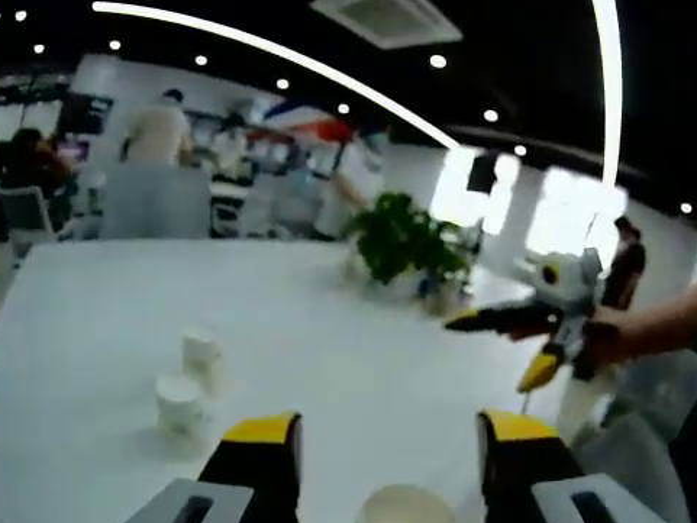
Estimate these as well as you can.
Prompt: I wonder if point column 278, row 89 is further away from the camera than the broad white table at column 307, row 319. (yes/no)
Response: Yes.

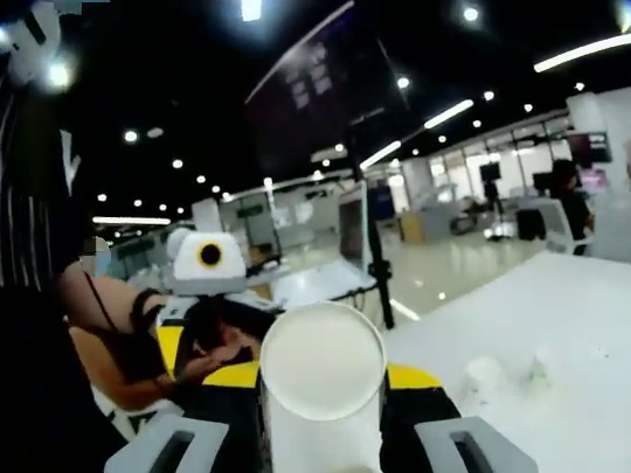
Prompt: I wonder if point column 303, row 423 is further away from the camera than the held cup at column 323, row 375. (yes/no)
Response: Yes.

